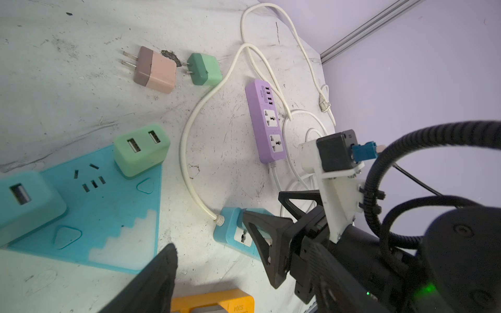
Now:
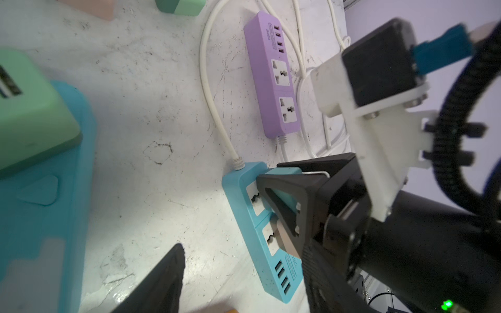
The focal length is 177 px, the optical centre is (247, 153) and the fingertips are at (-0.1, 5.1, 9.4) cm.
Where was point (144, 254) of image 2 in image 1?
[181, 236]
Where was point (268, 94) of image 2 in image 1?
[261, 133]
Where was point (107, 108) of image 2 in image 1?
[165, 143]
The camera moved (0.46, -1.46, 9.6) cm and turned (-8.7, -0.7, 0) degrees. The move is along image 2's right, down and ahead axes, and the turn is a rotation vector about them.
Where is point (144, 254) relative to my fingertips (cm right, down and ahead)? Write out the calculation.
Match in image 1: (181, 236)
Lens distortion: small
With the camera's turn undone = (181, 236) rotated by (8.7, 0.7, 0) degrees = (187, 205)
Shift in y = 205 - 254 = -49 px
Pixels from centre = 205 - 153 = 52 px
Depth = (focal length · move down - pixels from centre · move ahead) / shift = (177 · (-1.46) - 52 · 9.6) / (-49) = (-258.42 - 499.2) / (-49) = -757.62 / (-49) = 15.5 cm
Right of the camera ≈ -9.1 cm
Down from the camera ≈ 8.3 cm
Offset = (right, down, depth) - fingertips = (-9.1, 8.3, 15.5) - (-0.1, 5.1, 9.4) = (-9.0, 3.2, 6.1) cm
Is that point where the fingertips would close? no
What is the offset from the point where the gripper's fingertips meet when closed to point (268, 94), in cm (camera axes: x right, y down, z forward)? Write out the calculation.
Match in image 1: (261, 133)
Lens distortion: small, but non-square pixels can throw off triangulation
Depth ≈ 24.4 cm
Right of the camera ≈ 2.9 cm
Down from the camera ≈ -7.6 cm
Offset = (right, down, depth) - fingertips = (2.9, -7.6, 24.4) - (-0.1, 5.1, 9.4) = (3.0, -12.7, 15.0) cm
Is that point where the fingertips would close? no
